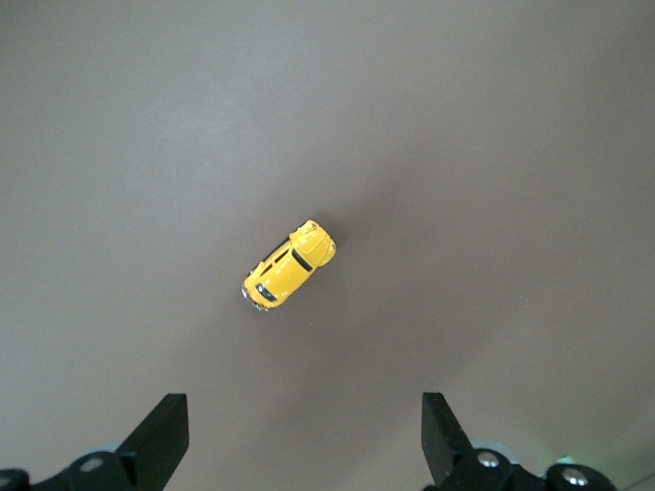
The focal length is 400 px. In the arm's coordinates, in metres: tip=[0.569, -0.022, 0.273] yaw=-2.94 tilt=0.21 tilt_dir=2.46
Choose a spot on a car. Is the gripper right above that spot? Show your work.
Car: at (308, 248)
Going straight down, the gripper lands at: (286, 249)
Gap right in the image ≈ 0.024 m
Gap up in the image ≈ 0.000 m
Image right, in the arm's axes = (cos(yaw), sin(yaw)) = (cos(-2.94), sin(-2.94)) = (-0.980, -0.200)
Image up, in the arm's axes = (-sin(yaw), cos(yaw)) = (0.200, -0.980)
Move = gap right * image right + gap up * image up = 0.024 * (-0.980, -0.200) + 0.000 * (0.200, -0.980) = (-0.024, -0.005) m
Target = tip + move = (0.569, -0.022) + (-0.024, -0.005) = (0.545, -0.027) m
Length of the move = sqrt((-0.024)^2 + (-0.005)^2) = 0.025 m
Lined up (within 0.02 m)? 0.025 >= 0.02, so no
